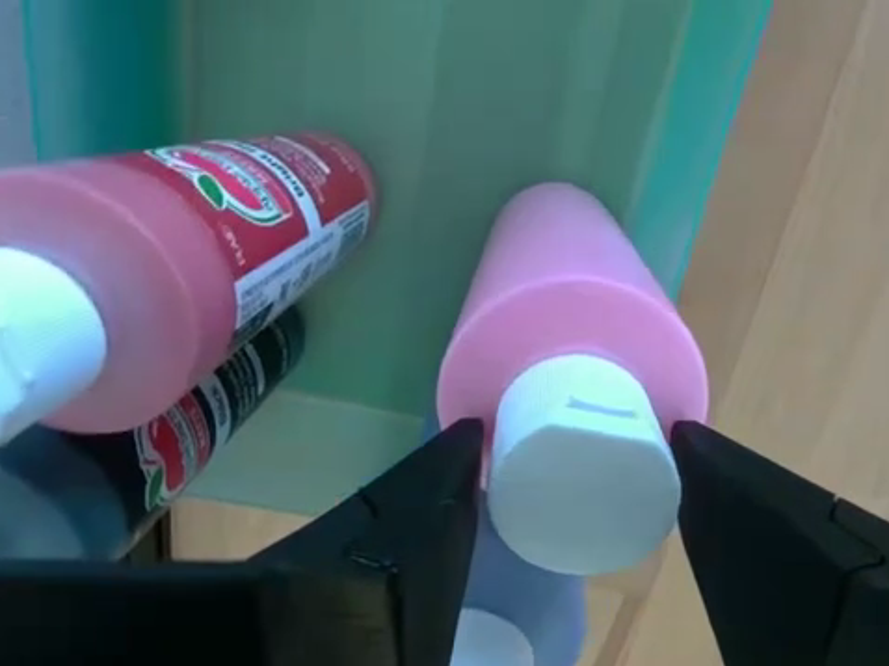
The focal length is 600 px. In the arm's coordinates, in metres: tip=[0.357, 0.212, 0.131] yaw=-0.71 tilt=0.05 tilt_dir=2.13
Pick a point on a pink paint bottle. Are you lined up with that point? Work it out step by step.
Pink paint bottle: at (573, 361)
Where the gripper would land: (574, 445)
Error right in the image: about -0.001 m
Error up in the image: about 0.016 m
Image right, in the arm's axes = (cos(yaw), sin(yaw)) = (cos(-0.71), sin(-0.71)) = (0.758, -0.652)
Image up, in the arm's axes = (-sin(yaw), cos(yaw)) = (0.652, 0.758)
Move = error right * image right + error up * image up = -0.001 * (0.758, -0.652) + 0.016 * (0.652, 0.758) = (0.010, 0.013) m
Goal = tip + move = (0.357, 0.212) + (0.010, 0.013) = (0.367, 0.225) m
Distance to move = sqrt(0.010^2 + 0.013^2) = 0.016 m
Lined up (within 0.02 m)? 0.016 < 0.02, so yes
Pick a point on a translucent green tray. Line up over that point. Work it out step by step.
Translucent green tray: at (490, 95)
Where the gripper would land: (574, 445)
Error right in the image: about -0.028 m
Error up in the image: about 0.066 m
Image right, in the arm's axes = (cos(yaw), sin(yaw)) = (cos(-0.71), sin(-0.71)) = (0.758, -0.652)
Image up, in the arm's axes = (-sin(yaw), cos(yaw)) = (0.652, 0.758)
Move = error right * image right + error up * image up = -0.028 * (0.758, -0.652) + 0.066 * (0.652, 0.758) = (0.022, 0.068) m
Goal = tip + move = (0.357, 0.212) + (0.022, 0.068) = (0.379, 0.280) m
Distance to move = sqrt(0.022^2 + 0.068^2) = 0.071 m
Lined up to begin with (within 0.02 m)? 0.071 >= 0.02, so no
